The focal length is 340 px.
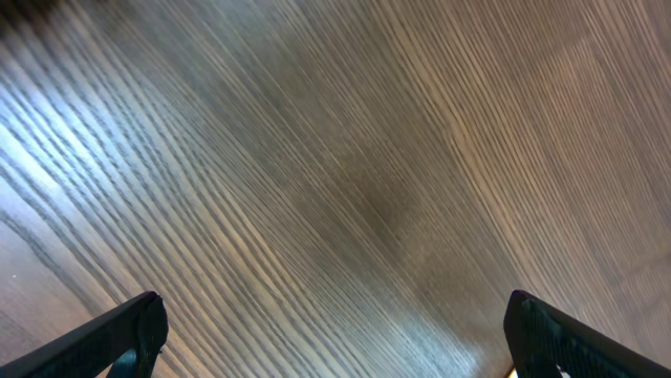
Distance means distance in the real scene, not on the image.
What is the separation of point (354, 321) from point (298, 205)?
88mm

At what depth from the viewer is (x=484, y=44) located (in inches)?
7.42

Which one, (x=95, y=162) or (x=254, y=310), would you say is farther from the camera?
(x=254, y=310)

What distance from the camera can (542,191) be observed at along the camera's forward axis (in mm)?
214

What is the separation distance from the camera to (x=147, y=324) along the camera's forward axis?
0.087m

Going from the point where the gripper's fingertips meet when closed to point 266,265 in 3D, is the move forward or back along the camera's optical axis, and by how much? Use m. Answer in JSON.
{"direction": "forward", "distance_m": 0.112}

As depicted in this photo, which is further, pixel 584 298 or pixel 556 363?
pixel 584 298

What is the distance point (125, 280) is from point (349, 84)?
175 millimetres

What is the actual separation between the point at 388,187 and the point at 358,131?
0.124 feet

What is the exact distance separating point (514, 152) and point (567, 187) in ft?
0.148

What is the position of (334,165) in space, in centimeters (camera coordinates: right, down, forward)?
(-0.1, -1.4, 19.7)

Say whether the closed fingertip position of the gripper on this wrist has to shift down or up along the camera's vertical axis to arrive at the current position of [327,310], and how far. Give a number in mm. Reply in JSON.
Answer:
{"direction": "down", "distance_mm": 44}

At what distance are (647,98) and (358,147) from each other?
180 millimetres

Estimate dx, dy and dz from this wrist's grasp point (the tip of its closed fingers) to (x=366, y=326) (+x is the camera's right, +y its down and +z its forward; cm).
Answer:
(2.0, 5.6, 12.9)

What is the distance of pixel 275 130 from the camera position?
0.189 meters

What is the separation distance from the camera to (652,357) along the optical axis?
10.05 inches

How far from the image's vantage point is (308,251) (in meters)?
0.208

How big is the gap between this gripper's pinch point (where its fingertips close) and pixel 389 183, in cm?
11.8

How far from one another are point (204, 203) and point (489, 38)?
18.5 centimetres

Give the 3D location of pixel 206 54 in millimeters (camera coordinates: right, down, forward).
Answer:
(-68, -71, 176)

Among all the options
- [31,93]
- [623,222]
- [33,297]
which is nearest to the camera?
[31,93]

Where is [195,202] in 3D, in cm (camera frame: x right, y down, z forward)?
(-8.1, 0.7, 19.4)

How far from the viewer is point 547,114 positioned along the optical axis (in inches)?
7.94

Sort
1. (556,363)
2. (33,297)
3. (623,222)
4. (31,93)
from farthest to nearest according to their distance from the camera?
(623,222) > (33,297) > (31,93) > (556,363)

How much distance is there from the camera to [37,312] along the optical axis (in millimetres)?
201

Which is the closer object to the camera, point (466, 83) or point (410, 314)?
point (466, 83)

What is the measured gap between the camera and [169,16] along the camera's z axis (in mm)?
170
